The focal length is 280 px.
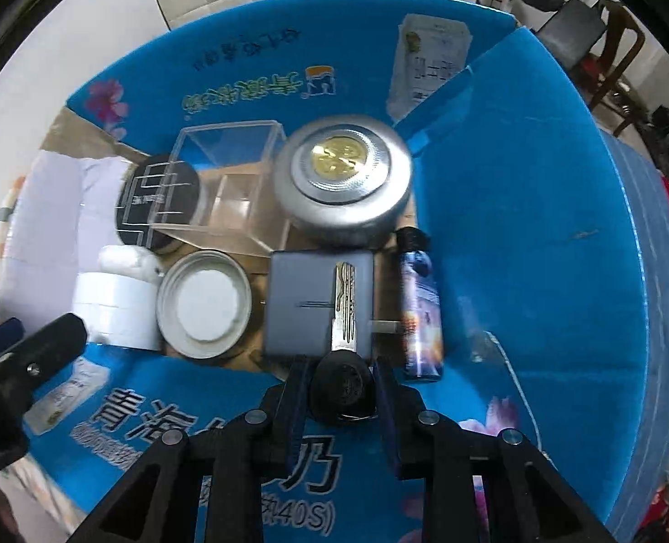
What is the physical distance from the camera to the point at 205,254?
6.12 inches

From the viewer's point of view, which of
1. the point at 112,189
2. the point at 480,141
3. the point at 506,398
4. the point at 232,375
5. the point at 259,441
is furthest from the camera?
the point at 112,189

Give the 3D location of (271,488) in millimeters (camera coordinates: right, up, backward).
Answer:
(-26, -84, -83)

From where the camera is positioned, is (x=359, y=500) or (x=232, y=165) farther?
(x=232, y=165)

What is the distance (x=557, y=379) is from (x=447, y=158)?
13.2cm

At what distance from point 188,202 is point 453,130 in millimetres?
175

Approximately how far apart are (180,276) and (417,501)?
0.171 m

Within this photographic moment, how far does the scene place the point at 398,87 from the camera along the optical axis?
0.462 ft

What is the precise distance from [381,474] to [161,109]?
25.4cm

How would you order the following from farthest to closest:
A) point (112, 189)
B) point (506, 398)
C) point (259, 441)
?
point (112, 189) > point (506, 398) > point (259, 441)

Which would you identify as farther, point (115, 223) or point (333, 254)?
point (115, 223)

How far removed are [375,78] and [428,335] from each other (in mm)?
148

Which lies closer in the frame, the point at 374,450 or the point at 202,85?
the point at 374,450

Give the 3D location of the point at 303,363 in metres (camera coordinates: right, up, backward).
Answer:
(-0.013, -0.037, -0.108)

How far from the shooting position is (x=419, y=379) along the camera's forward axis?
0.123 m

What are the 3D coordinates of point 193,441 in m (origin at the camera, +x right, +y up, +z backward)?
(-0.041, -0.048, -0.062)

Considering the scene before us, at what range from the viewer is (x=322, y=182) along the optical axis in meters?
0.120

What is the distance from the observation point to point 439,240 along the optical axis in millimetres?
154

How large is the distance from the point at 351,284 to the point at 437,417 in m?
0.075

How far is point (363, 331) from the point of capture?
126mm

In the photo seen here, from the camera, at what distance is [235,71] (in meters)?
0.134

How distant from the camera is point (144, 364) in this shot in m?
0.153

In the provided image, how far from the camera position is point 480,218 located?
0.126 m
